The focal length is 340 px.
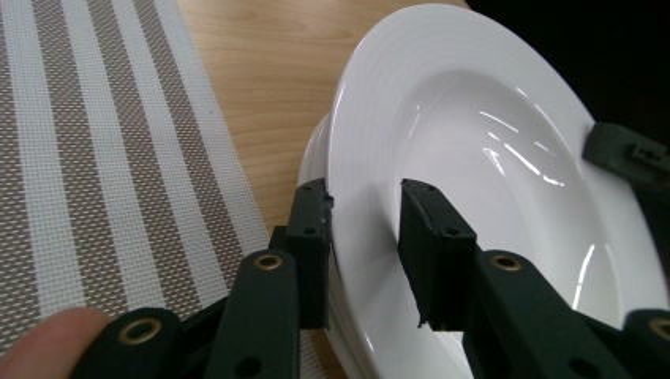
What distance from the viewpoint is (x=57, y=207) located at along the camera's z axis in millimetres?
123

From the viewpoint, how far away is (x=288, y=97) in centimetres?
21.9

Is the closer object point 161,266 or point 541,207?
point 161,266

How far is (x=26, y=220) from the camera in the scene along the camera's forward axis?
116mm

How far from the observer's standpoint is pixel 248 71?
212 mm

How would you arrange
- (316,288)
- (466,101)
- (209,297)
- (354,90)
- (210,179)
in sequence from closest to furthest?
(316,288)
(354,90)
(209,297)
(210,179)
(466,101)

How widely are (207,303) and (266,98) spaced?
12.5cm

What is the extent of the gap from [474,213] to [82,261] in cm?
17.3

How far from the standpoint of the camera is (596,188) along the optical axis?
7.77 inches

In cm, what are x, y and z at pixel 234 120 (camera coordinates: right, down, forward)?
(-5.4, -3.7, 18.6)

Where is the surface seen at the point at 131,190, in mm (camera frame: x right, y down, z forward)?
(-83, 0, 139)

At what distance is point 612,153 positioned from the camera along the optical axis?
7.65 inches

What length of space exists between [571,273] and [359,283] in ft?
0.537

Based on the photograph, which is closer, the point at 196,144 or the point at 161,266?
the point at 161,266

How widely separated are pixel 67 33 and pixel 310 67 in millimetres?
140

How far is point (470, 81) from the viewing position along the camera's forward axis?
17.6 cm

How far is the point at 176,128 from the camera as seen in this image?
0.164 metres

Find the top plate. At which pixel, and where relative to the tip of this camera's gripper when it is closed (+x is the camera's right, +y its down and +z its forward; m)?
(490, 158), offset (0.078, -0.025, 0.080)
